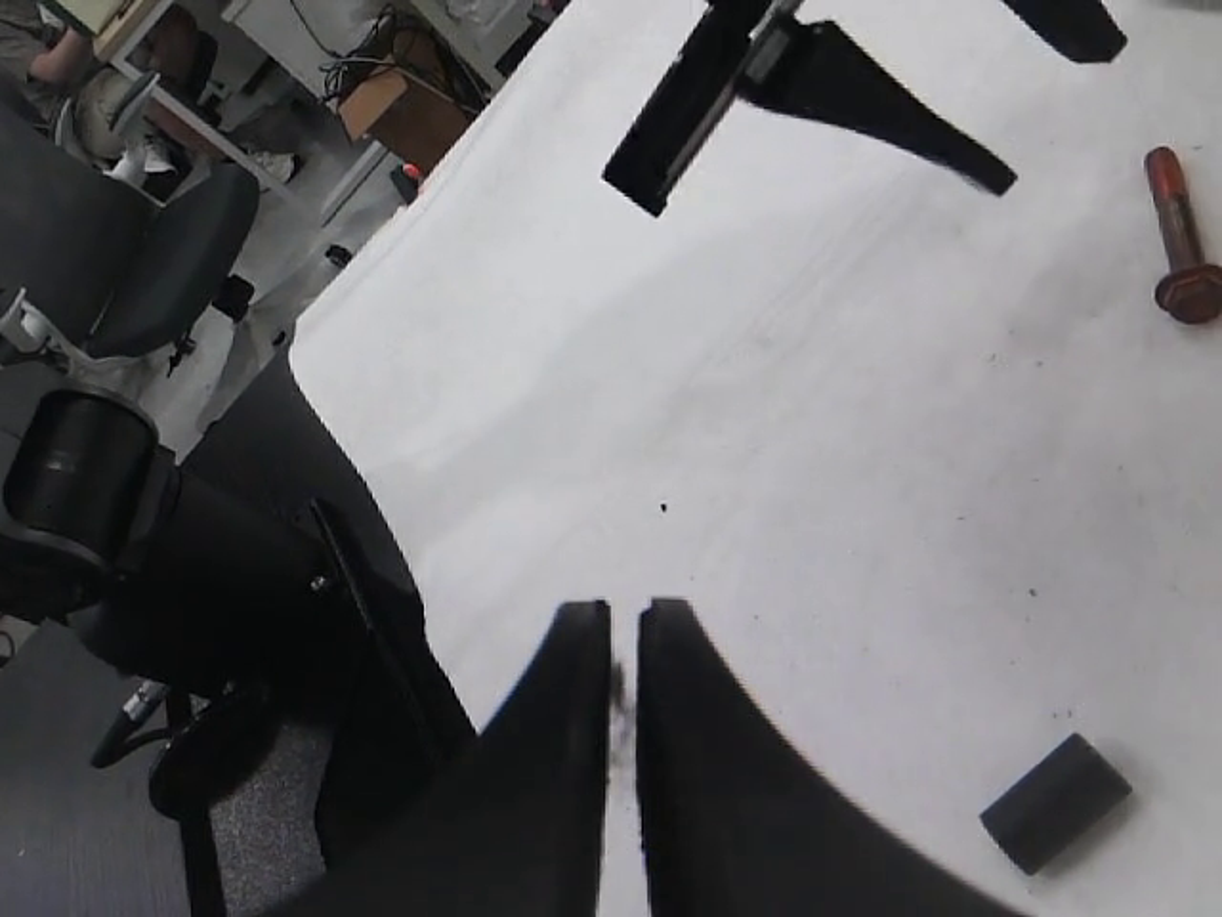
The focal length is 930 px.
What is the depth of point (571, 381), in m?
0.466
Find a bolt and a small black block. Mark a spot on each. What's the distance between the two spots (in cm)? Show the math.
Bolt: at (1179, 235), depth ≈ 29.4 cm
Small black block: at (1056, 805), depth ≈ 23.3 cm
Offset in the image plane ≈ 16.6 cm
Depth offset = 29.4 - 23.3 = 6.1 cm
Distance = √(offset in the image plane² + depth offset²) = √(16.6² + 6.1²) = 17.7 cm
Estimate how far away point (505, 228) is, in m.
0.588
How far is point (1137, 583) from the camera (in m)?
0.261
